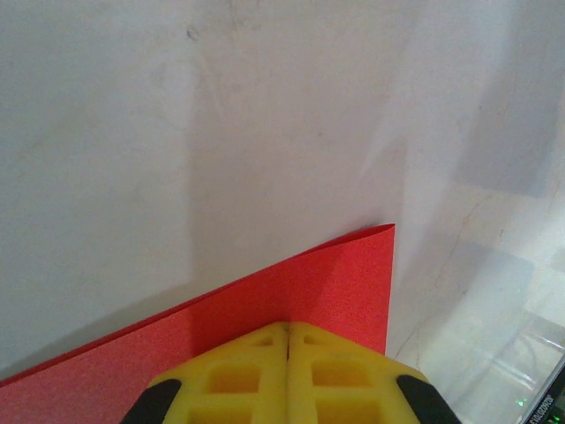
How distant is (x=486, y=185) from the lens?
0.144 meters

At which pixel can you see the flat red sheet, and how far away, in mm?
[340, 279], 100 mm

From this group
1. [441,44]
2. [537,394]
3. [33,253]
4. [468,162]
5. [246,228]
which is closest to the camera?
[33,253]

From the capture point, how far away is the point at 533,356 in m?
0.288

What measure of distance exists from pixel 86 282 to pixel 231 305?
0.031 metres

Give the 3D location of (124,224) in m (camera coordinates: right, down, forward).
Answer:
(-0.028, 0.002, 0.061)

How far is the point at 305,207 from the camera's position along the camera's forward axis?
0.086 metres

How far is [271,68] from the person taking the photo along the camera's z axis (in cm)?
7.0

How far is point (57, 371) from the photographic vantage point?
60 mm

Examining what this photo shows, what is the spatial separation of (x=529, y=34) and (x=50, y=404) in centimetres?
18.3

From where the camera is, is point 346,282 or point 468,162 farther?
point 468,162

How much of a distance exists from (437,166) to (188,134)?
0.289 ft

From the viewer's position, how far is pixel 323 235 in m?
0.093

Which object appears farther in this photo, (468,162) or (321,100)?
(468,162)

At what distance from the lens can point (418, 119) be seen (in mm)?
104

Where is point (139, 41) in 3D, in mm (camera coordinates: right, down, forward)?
(-23, -27, 55)

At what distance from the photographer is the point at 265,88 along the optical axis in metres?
0.071

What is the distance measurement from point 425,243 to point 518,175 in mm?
74
